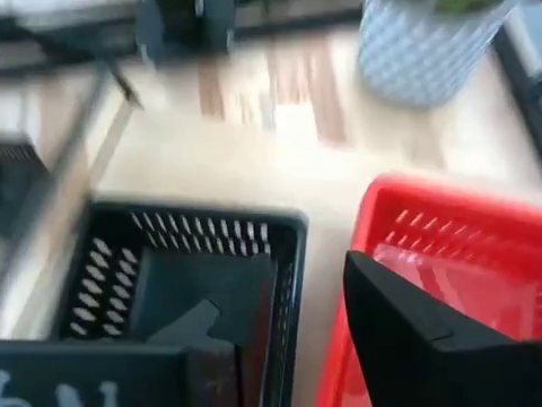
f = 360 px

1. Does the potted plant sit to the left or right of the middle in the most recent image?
Right
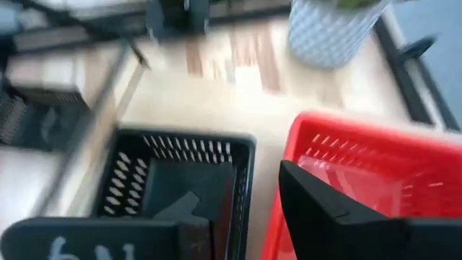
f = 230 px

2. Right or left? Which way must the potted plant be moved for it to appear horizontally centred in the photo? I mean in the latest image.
Left
